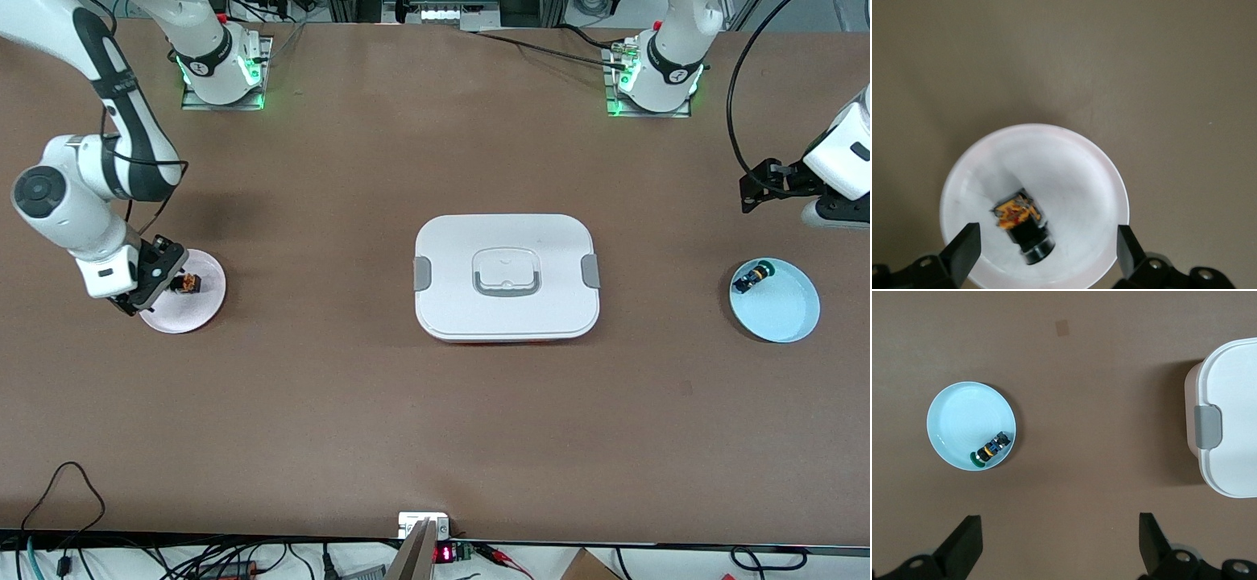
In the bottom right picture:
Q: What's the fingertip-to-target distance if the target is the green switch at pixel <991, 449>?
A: The fingertips are 39.6 centimetres from the green switch at pixel <991, 449>.
